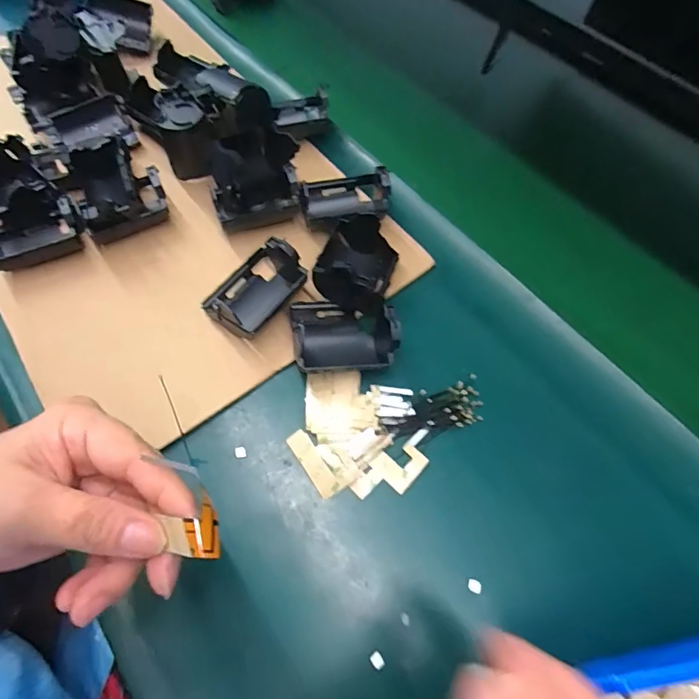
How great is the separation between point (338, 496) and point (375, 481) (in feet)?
0.084

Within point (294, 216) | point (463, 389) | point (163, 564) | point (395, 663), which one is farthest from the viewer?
point (294, 216)

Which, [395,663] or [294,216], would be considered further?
[294,216]

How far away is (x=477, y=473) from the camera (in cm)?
32.1

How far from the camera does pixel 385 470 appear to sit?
1.021 feet

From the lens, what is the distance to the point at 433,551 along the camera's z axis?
298 millimetres

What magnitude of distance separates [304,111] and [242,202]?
0.411 feet

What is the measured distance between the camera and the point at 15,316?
0.334m

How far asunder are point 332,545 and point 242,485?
0.067 meters

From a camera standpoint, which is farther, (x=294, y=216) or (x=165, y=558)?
(x=294, y=216)

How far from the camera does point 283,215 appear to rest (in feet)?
1.224

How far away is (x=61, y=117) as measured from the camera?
1.240 feet

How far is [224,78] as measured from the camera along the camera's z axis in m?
0.378

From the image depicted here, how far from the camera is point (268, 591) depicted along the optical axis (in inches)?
11.26

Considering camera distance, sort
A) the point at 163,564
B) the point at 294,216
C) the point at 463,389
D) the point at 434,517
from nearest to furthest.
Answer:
1. the point at 163,564
2. the point at 434,517
3. the point at 463,389
4. the point at 294,216

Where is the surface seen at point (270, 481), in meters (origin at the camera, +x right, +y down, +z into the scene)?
(-0.054, 0.085, 0.305)

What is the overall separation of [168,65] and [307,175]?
0.599 feet

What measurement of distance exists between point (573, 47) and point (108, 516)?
0.724 meters

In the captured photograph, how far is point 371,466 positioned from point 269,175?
0.250 meters

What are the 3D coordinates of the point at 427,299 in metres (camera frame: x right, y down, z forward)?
(0.058, -0.040, 0.370)

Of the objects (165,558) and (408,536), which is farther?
(408,536)

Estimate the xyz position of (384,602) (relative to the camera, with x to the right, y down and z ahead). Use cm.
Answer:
(1.7, 14.6, 28.5)

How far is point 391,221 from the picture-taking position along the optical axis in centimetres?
36.4
